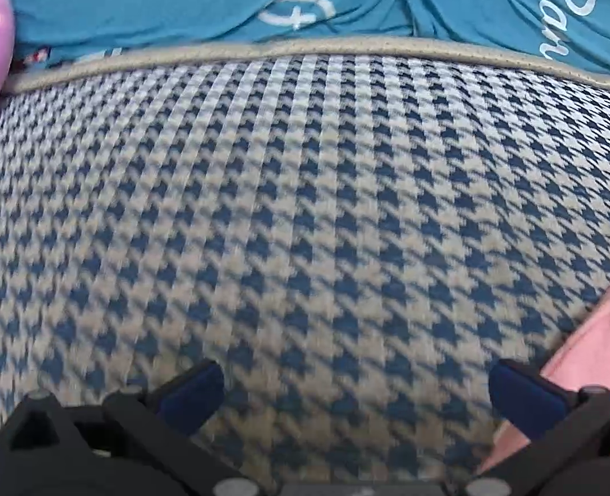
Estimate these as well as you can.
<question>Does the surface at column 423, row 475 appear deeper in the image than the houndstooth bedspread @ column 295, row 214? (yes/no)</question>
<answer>no</answer>
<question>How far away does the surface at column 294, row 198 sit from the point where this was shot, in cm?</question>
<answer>25.7</answer>
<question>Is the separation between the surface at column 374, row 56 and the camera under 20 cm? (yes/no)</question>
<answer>no</answer>
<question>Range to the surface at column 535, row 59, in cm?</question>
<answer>36.3</answer>
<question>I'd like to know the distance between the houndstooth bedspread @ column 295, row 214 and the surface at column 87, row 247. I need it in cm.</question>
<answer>13.1</answer>
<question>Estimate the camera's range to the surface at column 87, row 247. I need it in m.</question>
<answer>0.239</answer>
